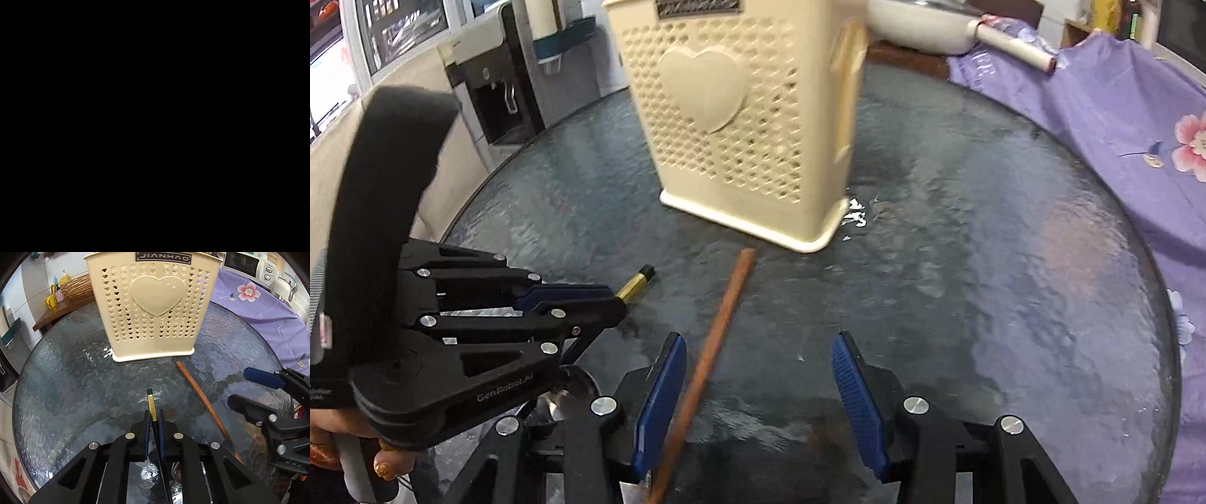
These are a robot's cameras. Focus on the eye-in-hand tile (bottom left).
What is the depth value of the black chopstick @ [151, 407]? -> 5.0in
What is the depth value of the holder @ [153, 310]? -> 4.5in
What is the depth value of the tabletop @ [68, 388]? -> 5.9in
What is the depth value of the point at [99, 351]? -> 7.6in
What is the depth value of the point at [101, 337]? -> 8.6in
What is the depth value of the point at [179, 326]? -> 5.5in
